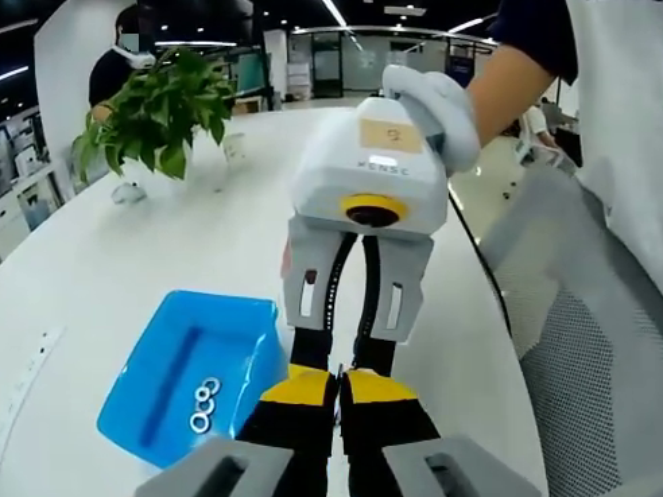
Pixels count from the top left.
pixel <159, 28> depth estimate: 327.7 centimetres
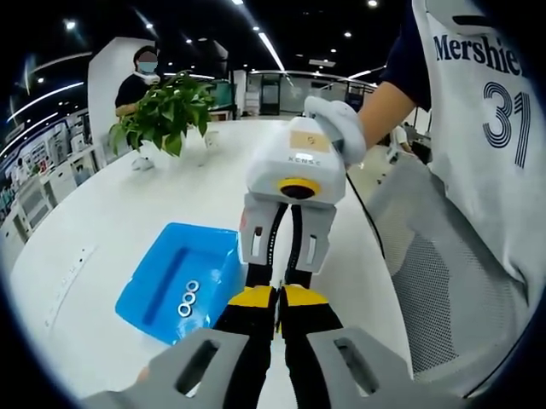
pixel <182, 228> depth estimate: 24.7 centimetres
